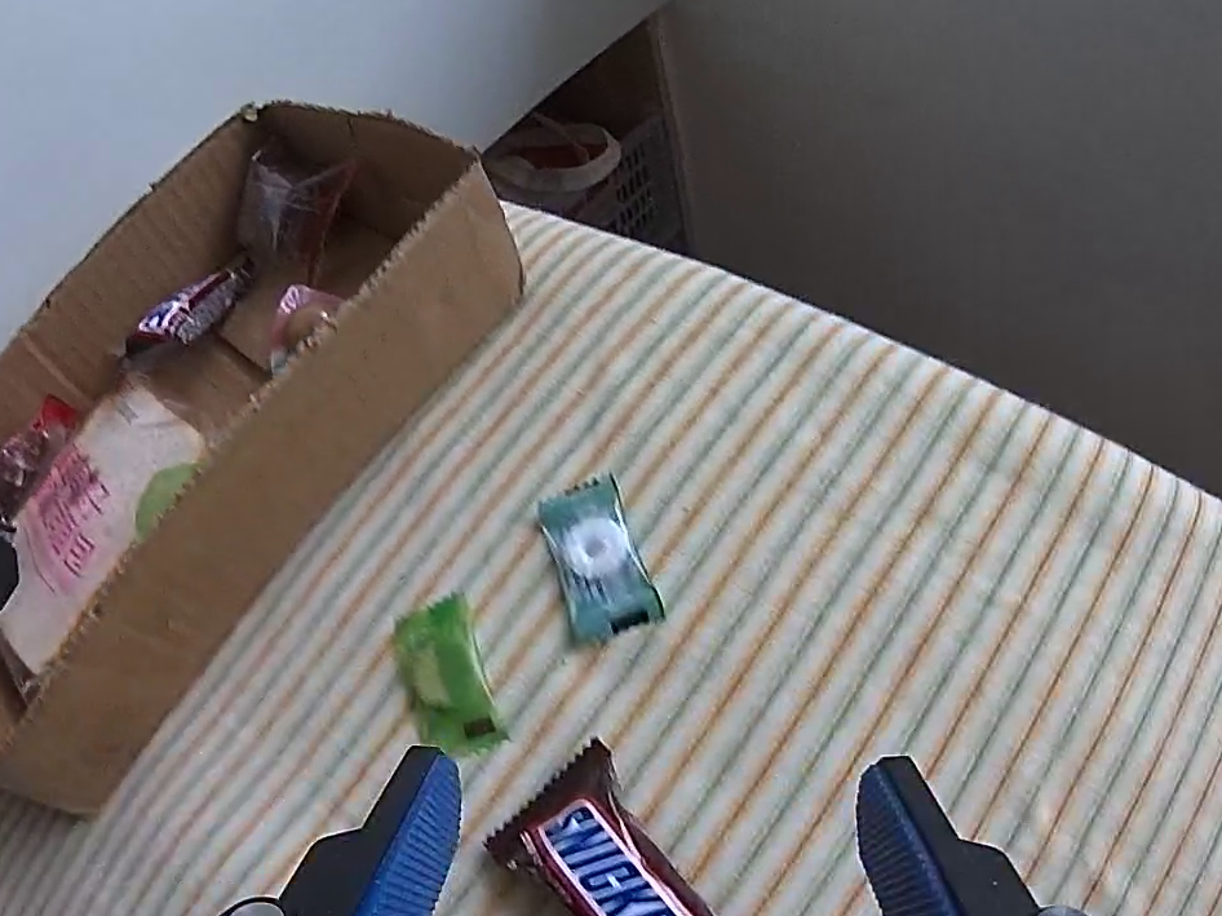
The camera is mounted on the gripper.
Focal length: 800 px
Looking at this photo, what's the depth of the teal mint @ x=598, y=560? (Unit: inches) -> It's about 9.1 inches away.
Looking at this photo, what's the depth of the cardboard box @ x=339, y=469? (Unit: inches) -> It's about 10.0 inches away.
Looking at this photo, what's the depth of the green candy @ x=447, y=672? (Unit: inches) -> It's about 8.8 inches away.
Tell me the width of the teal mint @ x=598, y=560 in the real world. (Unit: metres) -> My estimate is 0.024 metres.
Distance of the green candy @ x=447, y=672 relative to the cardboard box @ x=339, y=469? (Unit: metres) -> It comes to 0.083 metres.
